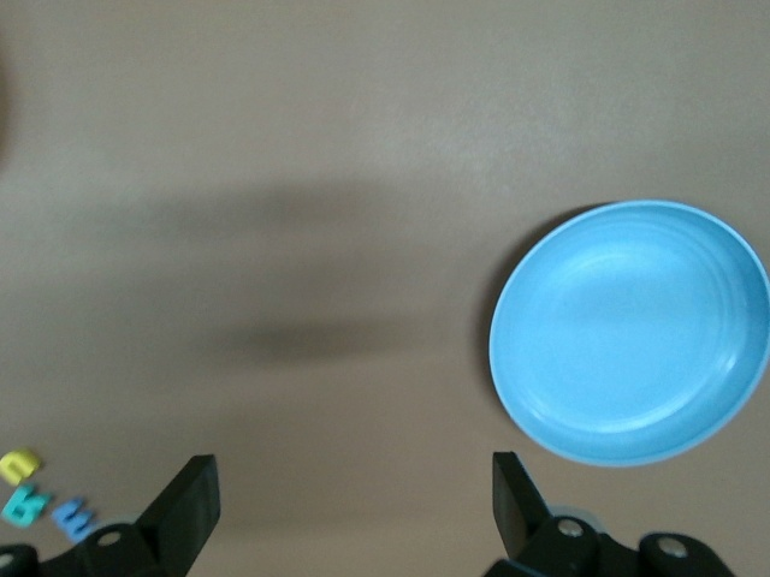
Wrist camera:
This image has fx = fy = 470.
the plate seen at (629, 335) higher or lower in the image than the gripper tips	higher
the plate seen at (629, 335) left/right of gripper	right
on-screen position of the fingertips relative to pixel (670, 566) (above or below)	above
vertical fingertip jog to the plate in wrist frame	5 millimeters up
